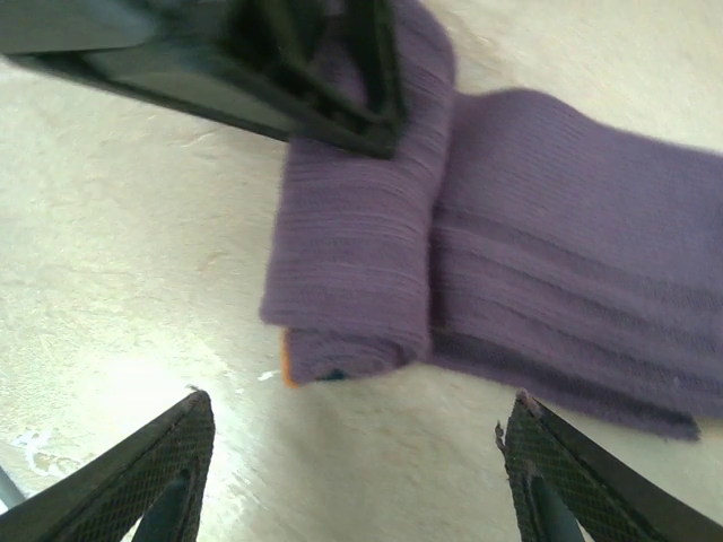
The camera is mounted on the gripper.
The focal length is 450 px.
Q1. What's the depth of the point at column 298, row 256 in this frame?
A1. 0.109 metres

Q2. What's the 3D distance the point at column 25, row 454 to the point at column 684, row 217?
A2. 0.217 metres

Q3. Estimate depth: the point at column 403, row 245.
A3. 0.110 metres

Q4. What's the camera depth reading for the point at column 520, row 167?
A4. 0.137 metres

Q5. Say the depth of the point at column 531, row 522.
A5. 0.079 metres

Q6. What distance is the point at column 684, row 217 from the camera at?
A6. 0.138 metres

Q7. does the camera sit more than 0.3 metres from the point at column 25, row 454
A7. no

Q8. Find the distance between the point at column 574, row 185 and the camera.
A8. 0.138 metres

